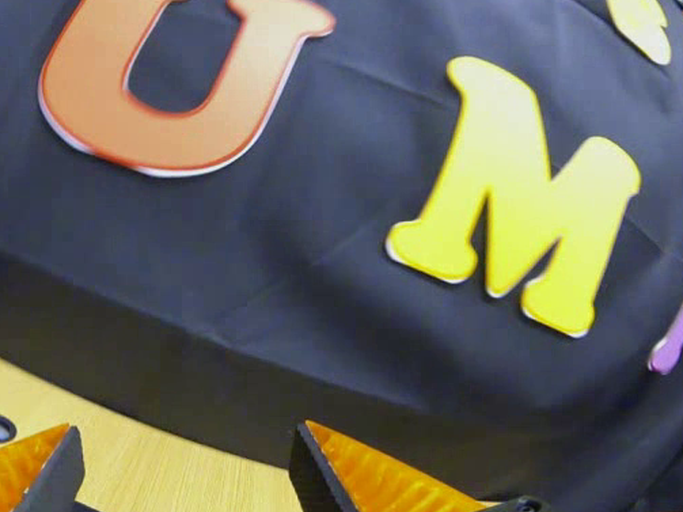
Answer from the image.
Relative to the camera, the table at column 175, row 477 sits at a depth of 0.405 meters.
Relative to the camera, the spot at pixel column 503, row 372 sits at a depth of 0.533 meters.
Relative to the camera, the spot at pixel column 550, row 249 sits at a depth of 0.514 meters.
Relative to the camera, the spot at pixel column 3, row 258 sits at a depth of 0.378 meters.
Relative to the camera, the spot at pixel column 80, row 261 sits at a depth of 0.400 meters.
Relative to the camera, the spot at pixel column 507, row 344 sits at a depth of 0.525 meters.
